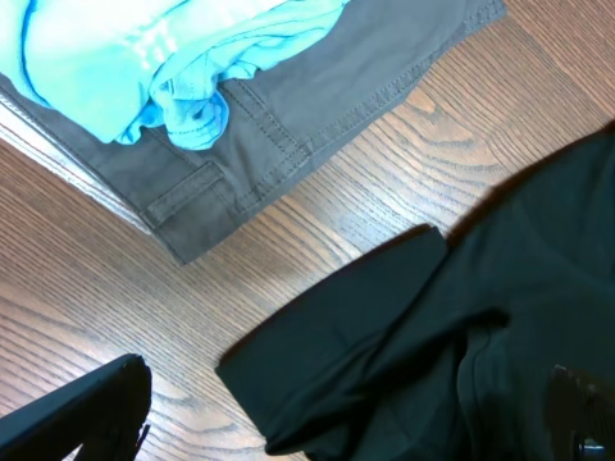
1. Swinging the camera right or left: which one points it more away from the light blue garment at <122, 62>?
right
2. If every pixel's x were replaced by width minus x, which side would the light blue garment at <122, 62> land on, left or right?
right
